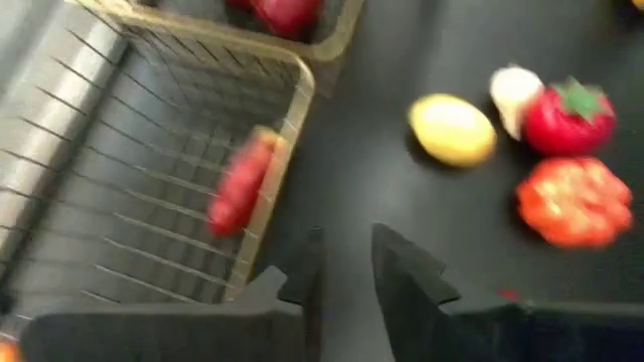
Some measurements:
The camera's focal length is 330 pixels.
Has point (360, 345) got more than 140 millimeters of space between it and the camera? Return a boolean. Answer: true
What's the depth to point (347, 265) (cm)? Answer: 33.5 centimeters, roughly.
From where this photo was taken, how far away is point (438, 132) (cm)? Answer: Estimated at 31.3 centimeters.
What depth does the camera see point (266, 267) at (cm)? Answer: Roughly 33.9 centimeters.
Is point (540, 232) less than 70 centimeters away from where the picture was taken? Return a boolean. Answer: true
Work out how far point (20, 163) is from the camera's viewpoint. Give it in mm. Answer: Maybe 368 millimeters.
